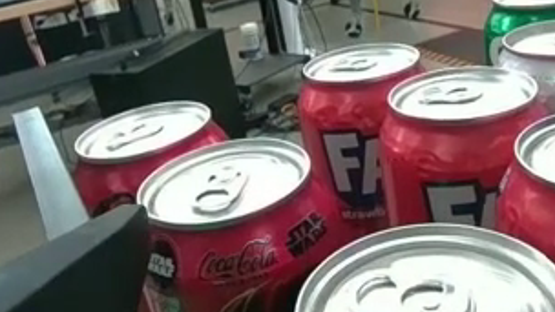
In this picture, how far from the camera is pixel column 251, row 48?
[a] 82cm
[b] 40cm
[c] 358cm
[d] 172cm
[c] 358cm
Q: distance between pixel column 251, row 48 and pixel column 157, row 291?
[a] 3498cm
[b] 751cm
[c] 1621cm
[d] 348cm
[d] 348cm
How far does pixel column 157, row 291 lie from the point of view of this shot?
[a] 48cm
[b] 17cm
[c] 29cm
[d] 10cm
[b] 17cm
From the camera's point of view, is pixel column 209, row 227 more than 30cm away?
[a] No
[b] Yes
[a] No
Need depth of pixel column 426, row 2 from the camera.
[a] 215cm
[b] 105cm
[c] 439cm
[d] 897cm
[c] 439cm
